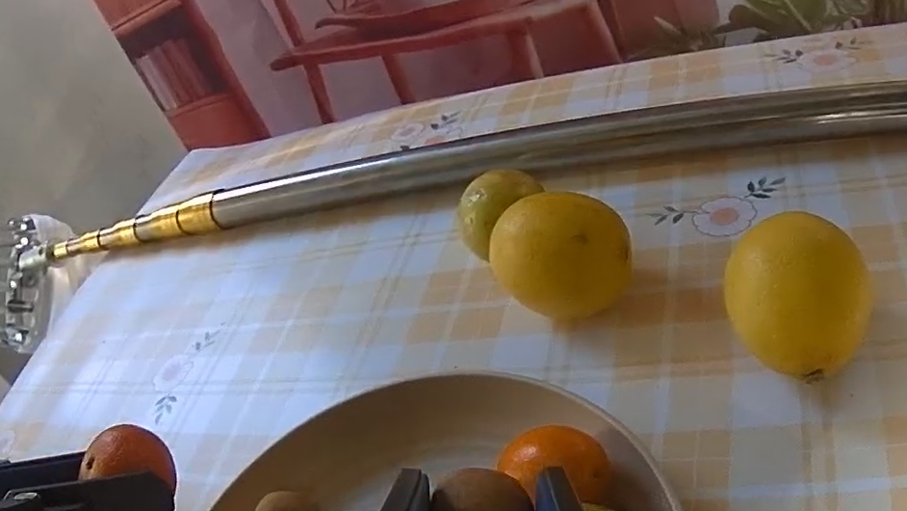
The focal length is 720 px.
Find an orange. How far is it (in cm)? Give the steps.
Location: (587, 455)
Edges: (496, 463), (608, 463)
Size in the image = 608 - 496 = 112 px
Physical size ≈ 3.7 cm
Depth = focal length · physical size / size in the image = 720 · 3.7 / 112 = 23.8 cm
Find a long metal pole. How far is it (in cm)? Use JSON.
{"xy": [881, 107], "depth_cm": 31.1}
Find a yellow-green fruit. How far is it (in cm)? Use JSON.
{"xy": [795, 277], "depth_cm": 22.2}
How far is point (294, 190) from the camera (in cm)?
46.5
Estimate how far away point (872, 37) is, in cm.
40.0
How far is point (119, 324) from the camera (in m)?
0.474
